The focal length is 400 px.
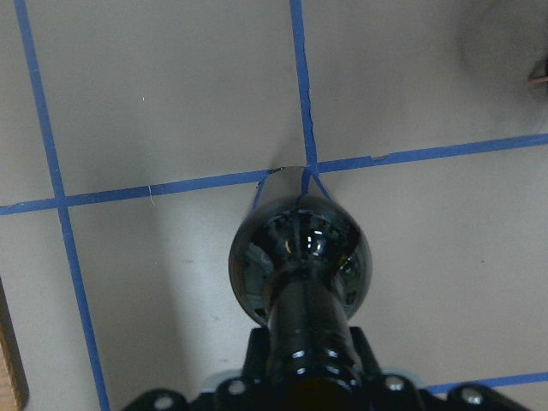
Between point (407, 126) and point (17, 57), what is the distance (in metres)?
0.359

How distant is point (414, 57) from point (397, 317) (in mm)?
245

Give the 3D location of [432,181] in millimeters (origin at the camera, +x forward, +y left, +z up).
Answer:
(369, -143, 19)

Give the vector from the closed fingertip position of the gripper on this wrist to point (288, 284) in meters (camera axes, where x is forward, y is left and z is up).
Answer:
(0.004, 0.007, 0.026)

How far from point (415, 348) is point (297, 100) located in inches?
10.60

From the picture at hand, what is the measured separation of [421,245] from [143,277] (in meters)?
0.272

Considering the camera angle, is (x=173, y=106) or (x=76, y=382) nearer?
(x=173, y=106)

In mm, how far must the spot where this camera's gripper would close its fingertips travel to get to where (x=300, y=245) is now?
47

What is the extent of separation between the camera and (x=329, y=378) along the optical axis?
0.110m

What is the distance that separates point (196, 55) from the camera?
1.160ft

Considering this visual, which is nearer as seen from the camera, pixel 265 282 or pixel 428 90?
pixel 265 282

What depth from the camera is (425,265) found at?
382 millimetres

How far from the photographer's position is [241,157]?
368mm

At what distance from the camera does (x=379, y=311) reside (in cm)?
39.0

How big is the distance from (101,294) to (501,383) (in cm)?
41.3

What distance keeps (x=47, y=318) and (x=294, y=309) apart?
1.172 ft

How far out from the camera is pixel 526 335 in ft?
1.286

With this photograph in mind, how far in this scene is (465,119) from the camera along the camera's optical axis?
359 millimetres

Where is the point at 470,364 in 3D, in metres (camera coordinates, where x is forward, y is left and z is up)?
(0.398, -0.193, -0.163)

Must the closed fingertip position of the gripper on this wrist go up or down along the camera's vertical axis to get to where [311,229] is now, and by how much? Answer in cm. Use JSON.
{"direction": "up", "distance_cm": 4.8}

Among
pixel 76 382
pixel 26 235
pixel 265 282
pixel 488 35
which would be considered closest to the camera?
pixel 265 282

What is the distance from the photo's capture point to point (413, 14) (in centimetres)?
34.5

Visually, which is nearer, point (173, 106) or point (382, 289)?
point (173, 106)

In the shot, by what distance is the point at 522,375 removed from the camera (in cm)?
39.9

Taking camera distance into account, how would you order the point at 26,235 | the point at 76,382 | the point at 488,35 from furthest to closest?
the point at 76,382
the point at 26,235
the point at 488,35

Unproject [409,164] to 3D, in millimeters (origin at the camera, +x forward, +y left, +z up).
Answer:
(367, -121, 35)

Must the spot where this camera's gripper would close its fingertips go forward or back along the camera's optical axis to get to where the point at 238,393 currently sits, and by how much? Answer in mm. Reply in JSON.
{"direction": "back", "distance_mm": 50}
